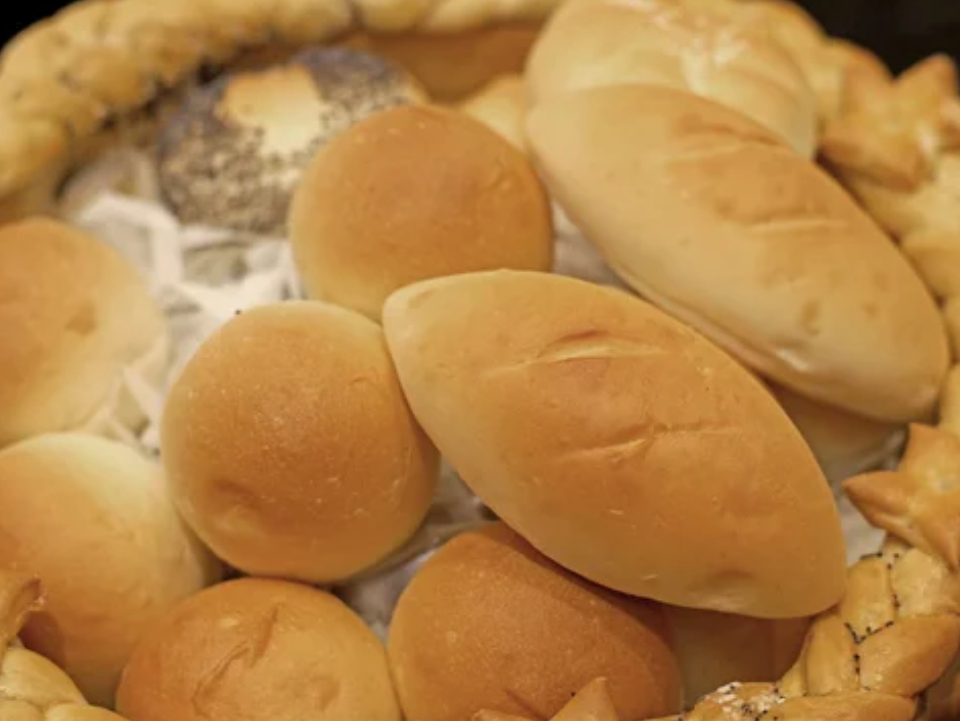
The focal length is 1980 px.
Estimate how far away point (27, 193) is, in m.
0.674
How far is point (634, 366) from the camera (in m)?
0.521
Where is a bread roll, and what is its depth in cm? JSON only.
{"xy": [619, 444], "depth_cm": 51.4}
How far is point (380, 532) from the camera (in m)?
0.549
